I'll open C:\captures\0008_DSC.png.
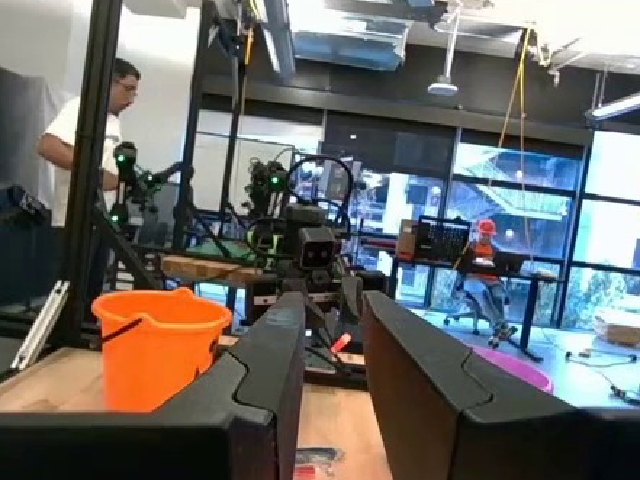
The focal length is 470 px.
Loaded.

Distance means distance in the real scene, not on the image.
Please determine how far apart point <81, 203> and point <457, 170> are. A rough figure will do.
4.4 m.
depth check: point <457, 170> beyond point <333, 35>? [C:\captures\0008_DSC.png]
Yep.
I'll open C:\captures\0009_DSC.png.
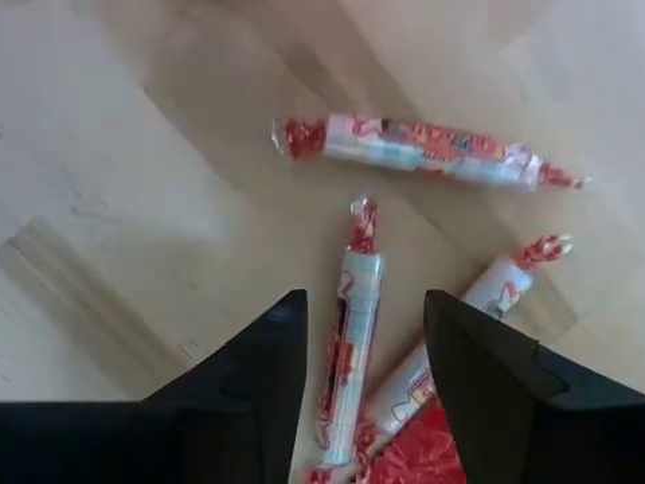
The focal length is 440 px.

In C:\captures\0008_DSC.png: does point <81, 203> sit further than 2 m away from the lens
Nope.
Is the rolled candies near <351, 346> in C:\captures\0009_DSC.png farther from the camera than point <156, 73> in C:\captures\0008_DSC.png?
Nope.
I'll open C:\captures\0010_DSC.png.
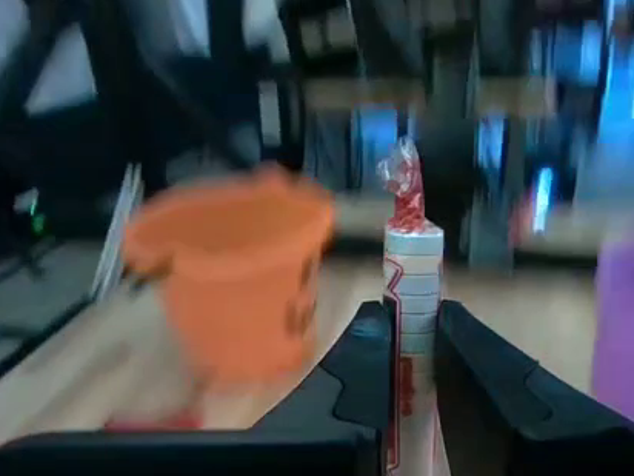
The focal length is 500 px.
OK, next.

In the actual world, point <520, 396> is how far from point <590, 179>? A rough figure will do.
3.6 m.
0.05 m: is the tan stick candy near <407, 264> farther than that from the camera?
Yep.
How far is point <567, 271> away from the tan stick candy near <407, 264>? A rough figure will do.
0.5 m.
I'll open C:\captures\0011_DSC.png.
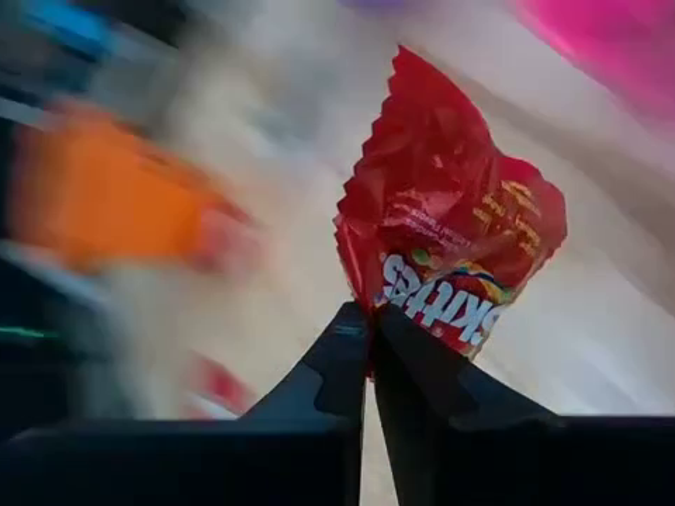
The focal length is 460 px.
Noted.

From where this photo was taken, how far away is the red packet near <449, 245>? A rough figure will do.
0.1 m.
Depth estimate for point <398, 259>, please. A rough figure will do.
0.1 m.
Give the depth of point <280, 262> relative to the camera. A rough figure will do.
0.4 m.
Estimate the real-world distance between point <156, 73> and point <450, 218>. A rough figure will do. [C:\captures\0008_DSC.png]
3.0 m.
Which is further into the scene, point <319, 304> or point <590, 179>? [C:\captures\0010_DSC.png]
Point <590, 179>.
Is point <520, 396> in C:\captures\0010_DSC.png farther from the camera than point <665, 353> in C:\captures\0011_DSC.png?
Nope.
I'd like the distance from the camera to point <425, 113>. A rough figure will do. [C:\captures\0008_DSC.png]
4.6 m.
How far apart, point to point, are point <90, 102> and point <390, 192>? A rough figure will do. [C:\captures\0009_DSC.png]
0.1 m.
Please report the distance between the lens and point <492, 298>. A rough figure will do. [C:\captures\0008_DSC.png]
4.9 m.
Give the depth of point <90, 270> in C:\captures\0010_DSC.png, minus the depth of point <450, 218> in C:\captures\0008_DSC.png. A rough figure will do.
-4.1 m.
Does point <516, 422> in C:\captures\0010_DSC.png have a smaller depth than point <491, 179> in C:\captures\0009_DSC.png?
Yep.
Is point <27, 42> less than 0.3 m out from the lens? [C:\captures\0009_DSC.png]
Yep.
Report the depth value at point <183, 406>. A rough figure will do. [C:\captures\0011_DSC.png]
0.5 m.
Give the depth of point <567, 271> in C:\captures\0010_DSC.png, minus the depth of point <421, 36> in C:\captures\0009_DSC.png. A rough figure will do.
0.4 m.
